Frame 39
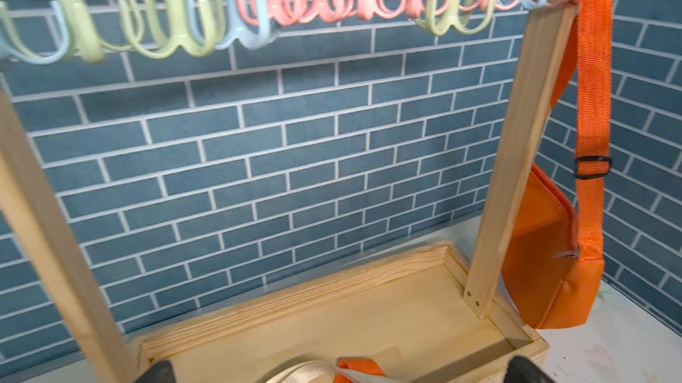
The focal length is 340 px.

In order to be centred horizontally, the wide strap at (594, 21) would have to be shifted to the left.
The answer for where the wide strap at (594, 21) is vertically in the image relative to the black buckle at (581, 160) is up.
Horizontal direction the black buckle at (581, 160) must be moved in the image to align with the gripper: left.
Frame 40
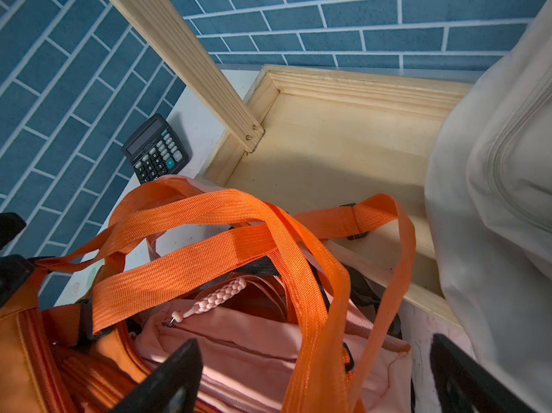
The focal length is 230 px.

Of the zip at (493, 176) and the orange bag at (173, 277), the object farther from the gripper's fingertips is the zip.
